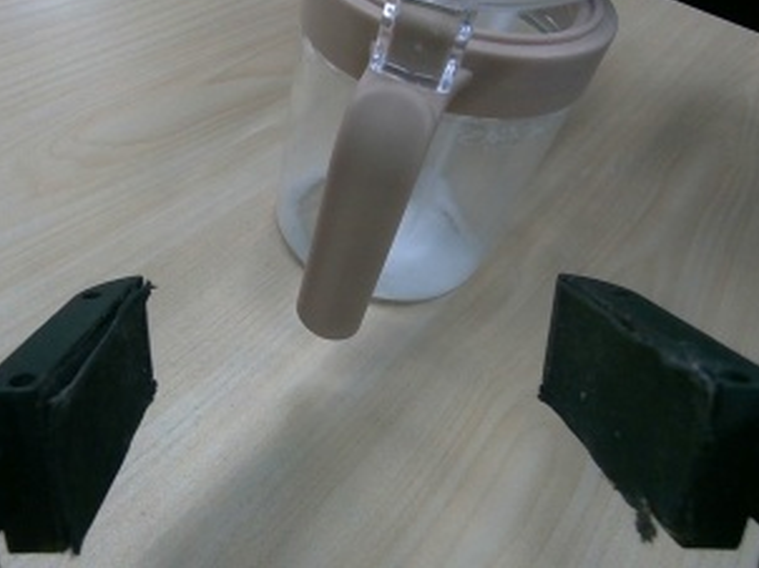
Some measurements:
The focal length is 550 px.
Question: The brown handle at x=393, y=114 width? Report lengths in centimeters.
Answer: 1.7 cm.

